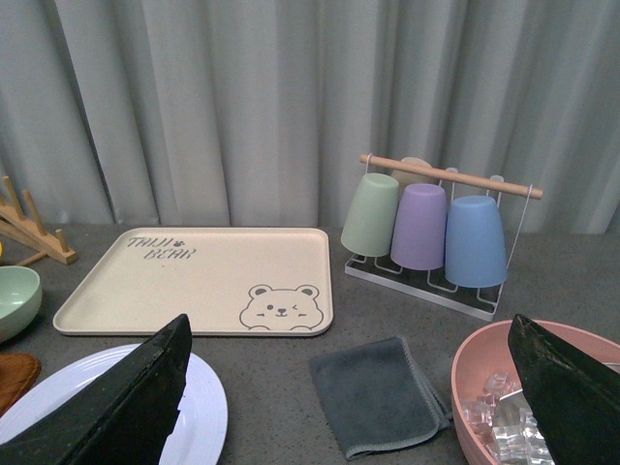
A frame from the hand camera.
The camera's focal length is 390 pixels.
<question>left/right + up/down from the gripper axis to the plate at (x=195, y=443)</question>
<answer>The in-plane displacement from the gripper axis to the plate at (x=195, y=443) amounts to 11.6 cm to the left and 27.6 cm down.</answer>
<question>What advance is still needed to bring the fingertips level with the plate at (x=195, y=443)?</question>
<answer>13.7 cm or so.</answer>
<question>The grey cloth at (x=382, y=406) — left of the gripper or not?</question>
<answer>No.</answer>
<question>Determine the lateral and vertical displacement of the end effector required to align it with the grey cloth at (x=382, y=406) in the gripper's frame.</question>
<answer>Shift 6.7 cm to the right and 29.0 cm down.</answer>
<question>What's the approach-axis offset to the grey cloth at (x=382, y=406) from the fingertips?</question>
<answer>18.8 cm in the pointing direction.</answer>
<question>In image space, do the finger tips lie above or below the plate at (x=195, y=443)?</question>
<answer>In the picture, the finger tips are above the plate at (x=195, y=443).</answer>
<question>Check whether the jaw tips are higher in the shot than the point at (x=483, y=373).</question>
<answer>Yes.</answer>
